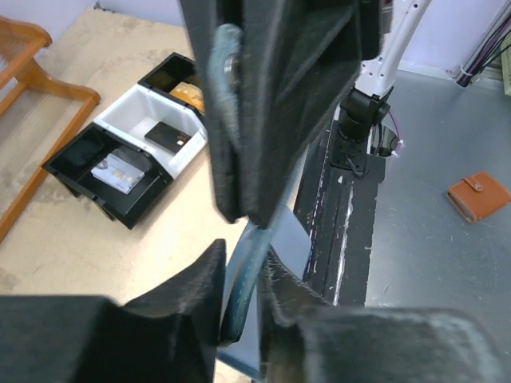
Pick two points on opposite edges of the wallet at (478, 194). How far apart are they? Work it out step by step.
Physical size ≈ 8.0 cm
Edges: (467, 177), (490, 213)
Size in the image = √((490 − 467)² + (213 − 177)²) = 43 px
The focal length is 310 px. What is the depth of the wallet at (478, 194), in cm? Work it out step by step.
Distance from the camera = focal length × physical size / size in the image = 310 × 8.0 / 43 = 57.7 cm
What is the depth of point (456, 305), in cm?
51.1
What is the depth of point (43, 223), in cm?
55.3
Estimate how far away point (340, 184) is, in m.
0.62
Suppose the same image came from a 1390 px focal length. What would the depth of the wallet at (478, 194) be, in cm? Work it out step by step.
Distance from the camera = focal length × physical size / size in the image = 1390 × 8.0 / 43 = 258.6 cm
